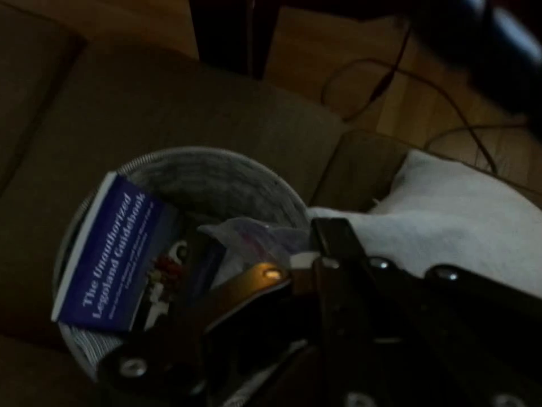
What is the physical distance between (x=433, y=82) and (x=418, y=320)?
59.53 inches

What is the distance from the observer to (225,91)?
787mm

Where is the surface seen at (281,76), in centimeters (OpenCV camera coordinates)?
(3.4, -43.4, 142.2)

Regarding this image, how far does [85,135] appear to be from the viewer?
0.747 m

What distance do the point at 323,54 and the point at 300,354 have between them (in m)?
1.477

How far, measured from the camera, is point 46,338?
2.116 ft

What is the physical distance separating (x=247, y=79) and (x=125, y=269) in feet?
1.574

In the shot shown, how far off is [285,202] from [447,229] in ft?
0.551

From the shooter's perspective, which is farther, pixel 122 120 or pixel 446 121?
pixel 446 121

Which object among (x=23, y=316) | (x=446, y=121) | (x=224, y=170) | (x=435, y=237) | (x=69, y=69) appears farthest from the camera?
(x=446, y=121)

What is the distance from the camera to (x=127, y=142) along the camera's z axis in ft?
2.439

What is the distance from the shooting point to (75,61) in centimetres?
81.6

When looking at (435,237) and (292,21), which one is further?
(292,21)

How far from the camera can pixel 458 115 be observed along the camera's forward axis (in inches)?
55.44

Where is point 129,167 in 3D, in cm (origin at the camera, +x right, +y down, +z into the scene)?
(-15.4, -3.9, 44.1)

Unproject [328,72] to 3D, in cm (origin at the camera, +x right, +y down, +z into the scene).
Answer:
(19.5, -44.9, 143.3)

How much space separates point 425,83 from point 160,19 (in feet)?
3.024

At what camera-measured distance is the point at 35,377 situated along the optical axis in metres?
0.489

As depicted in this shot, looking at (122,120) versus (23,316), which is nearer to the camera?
(23,316)

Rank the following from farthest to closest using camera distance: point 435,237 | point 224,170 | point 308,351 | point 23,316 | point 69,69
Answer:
1. point 69,69
2. point 23,316
3. point 224,170
4. point 435,237
5. point 308,351

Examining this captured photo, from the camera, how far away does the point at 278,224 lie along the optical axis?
51.1 cm

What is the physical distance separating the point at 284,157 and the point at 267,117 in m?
0.087

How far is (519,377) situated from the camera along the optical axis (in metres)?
0.077
